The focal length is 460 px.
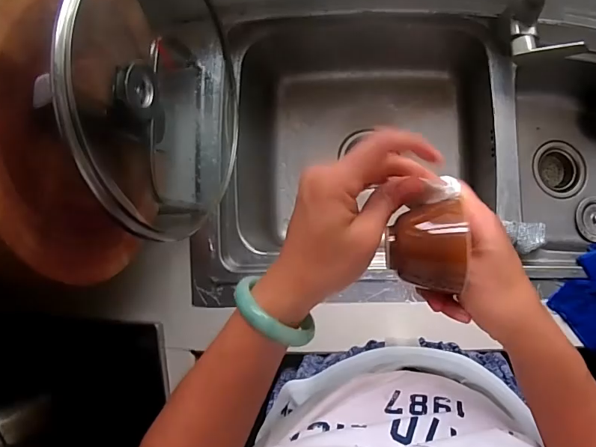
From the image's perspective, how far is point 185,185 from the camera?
0.626 m

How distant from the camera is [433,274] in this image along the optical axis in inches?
11.70

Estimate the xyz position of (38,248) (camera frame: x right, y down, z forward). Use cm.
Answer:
(-23.6, 1.2, 36.8)

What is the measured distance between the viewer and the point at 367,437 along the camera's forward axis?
0.284 meters

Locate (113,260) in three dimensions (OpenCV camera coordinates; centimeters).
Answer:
(-21.3, 3.5, 49.8)

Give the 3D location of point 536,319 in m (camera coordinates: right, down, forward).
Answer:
(0.161, 0.062, 0.277)

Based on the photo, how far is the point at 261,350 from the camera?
325 mm

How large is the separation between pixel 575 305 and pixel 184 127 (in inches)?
23.89

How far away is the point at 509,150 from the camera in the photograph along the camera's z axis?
1.985ft

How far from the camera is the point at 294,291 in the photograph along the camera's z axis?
0.297 metres

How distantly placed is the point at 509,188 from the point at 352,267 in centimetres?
41.9

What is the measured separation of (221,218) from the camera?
0.656m

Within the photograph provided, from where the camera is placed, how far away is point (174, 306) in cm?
67.1

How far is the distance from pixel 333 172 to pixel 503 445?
207 mm

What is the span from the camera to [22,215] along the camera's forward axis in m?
0.351
